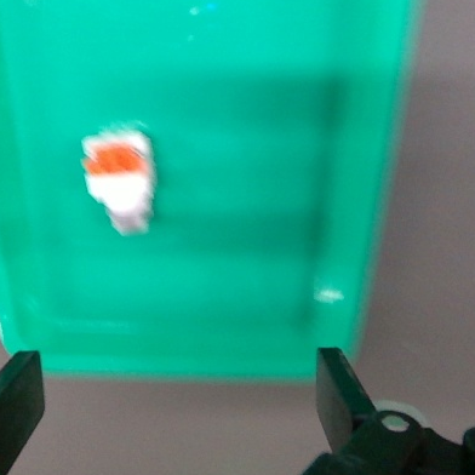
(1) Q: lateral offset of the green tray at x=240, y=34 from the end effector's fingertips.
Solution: 0.028 m to the right
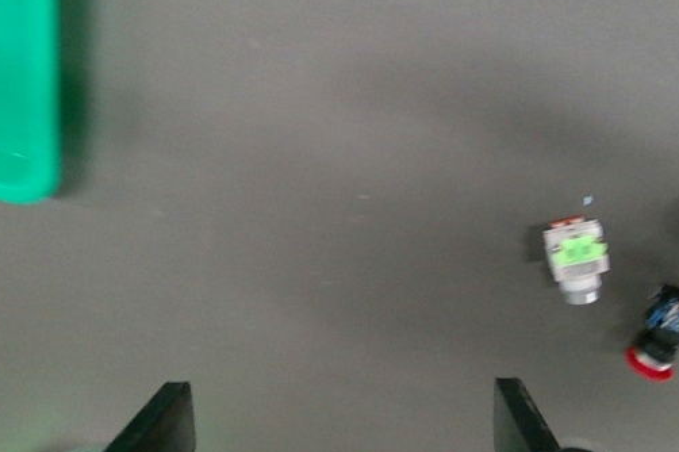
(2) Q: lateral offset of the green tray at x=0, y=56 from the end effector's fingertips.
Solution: 0.250 m to the left
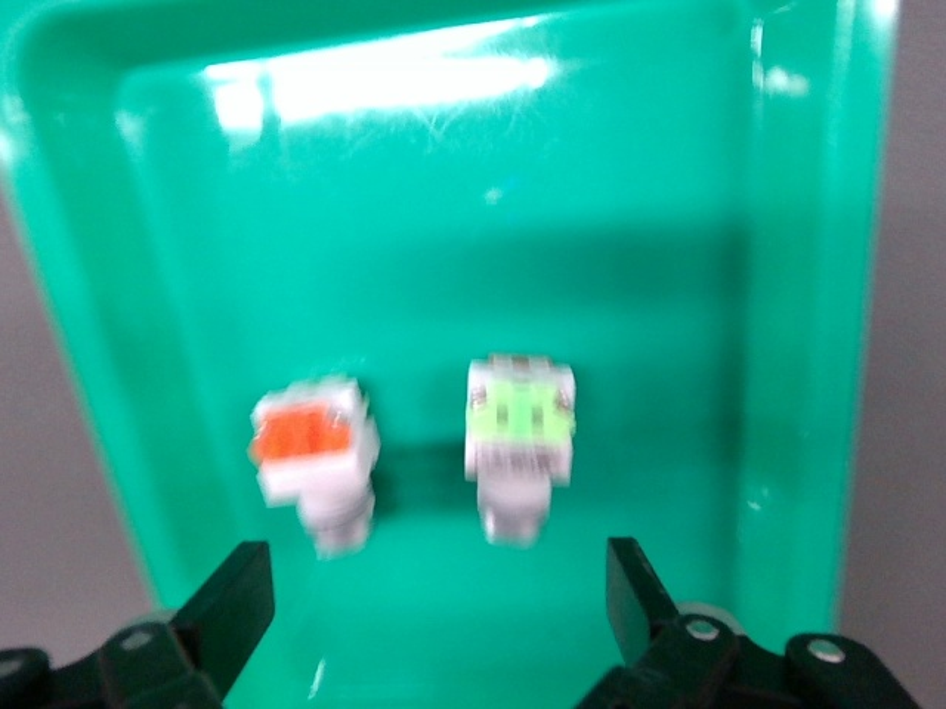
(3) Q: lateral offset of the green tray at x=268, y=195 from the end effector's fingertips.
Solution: 0.066 m to the left
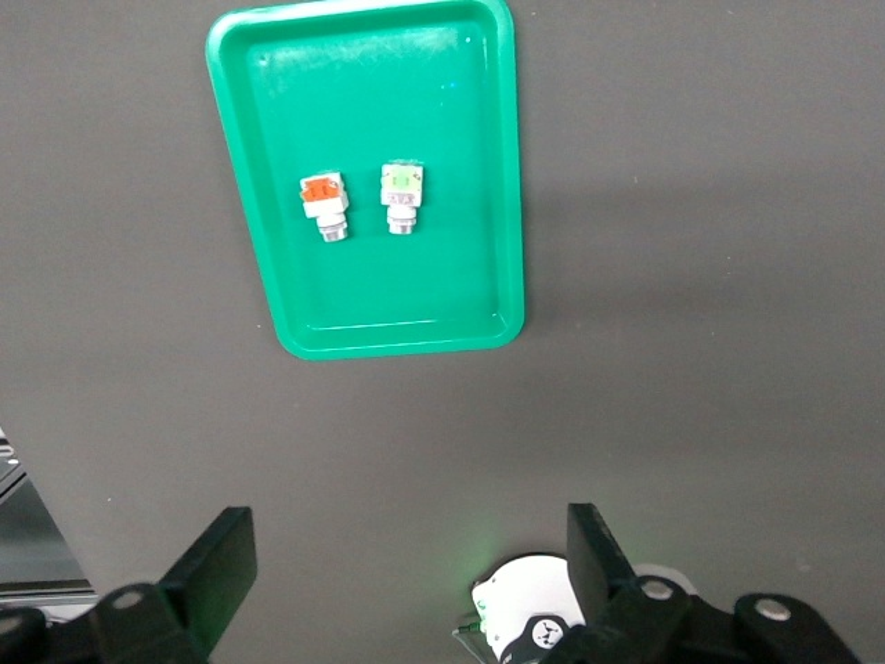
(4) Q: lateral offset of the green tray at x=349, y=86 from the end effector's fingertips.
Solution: 0.080 m to the left
